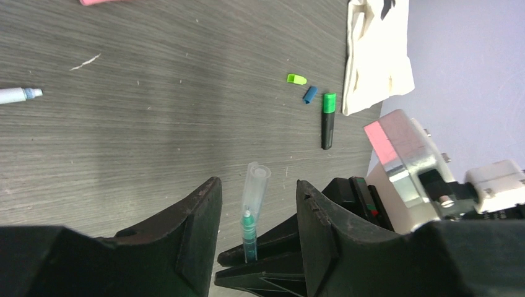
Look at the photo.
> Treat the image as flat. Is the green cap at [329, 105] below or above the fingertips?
In the image, the green cap at [329, 105] is above the fingertips.
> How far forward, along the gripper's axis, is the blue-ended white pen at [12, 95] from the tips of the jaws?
6cm ahead.
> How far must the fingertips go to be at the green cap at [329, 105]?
Something like 36cm.
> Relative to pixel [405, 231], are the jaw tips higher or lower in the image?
In the image, the jaw tips appear higher than pixel [405, 231].
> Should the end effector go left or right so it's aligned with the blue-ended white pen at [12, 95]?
Left.
